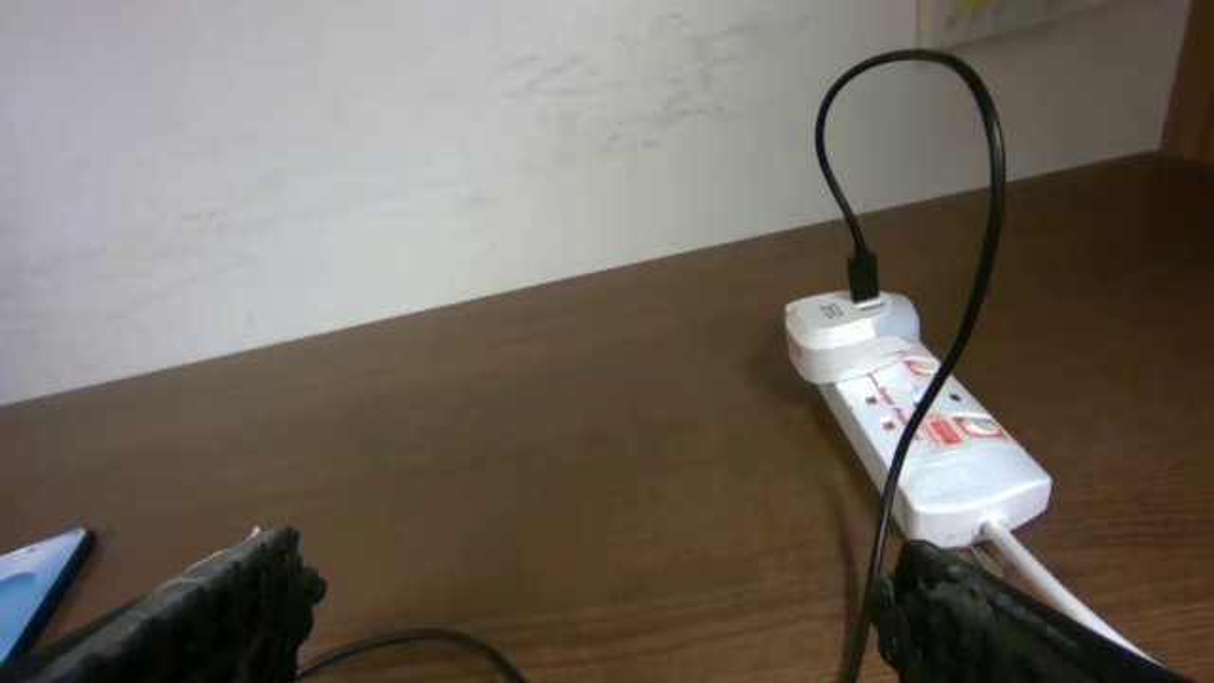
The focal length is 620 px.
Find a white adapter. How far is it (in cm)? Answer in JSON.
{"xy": [848, 338], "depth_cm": 34.5}
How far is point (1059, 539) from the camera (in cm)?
26.8
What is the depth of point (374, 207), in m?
0.589
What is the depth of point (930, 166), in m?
0.599
